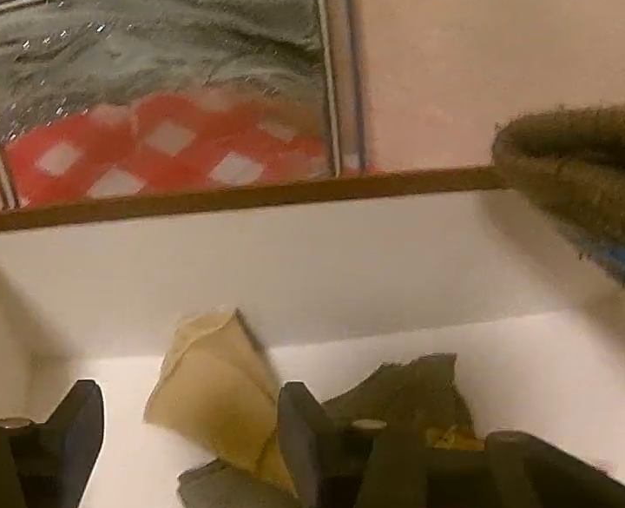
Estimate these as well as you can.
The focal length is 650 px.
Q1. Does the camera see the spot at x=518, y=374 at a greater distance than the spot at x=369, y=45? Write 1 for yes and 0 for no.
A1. 0

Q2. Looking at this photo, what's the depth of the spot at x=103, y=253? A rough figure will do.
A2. 25 cm

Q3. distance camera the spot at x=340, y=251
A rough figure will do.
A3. 28 cm

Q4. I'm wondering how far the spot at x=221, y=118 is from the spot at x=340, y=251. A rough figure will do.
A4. 10 cm

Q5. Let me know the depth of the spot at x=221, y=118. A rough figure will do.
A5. 33 cm

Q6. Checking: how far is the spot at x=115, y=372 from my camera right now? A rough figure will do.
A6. 31 cm

